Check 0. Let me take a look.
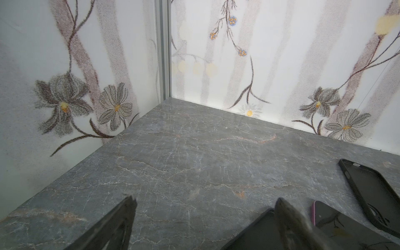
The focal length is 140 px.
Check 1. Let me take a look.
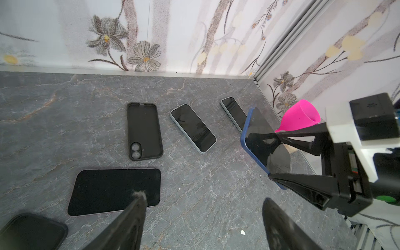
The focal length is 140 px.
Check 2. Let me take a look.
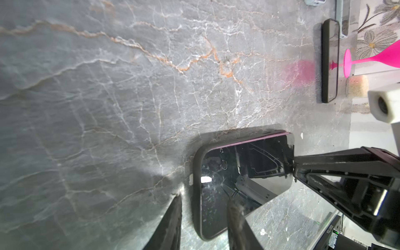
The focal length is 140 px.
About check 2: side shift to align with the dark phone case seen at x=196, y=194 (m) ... 0.006 left
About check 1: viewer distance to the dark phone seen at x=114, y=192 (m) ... 0.263
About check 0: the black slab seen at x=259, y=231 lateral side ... right
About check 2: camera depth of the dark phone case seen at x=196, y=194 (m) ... 0.110
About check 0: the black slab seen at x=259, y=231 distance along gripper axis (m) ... 0.044
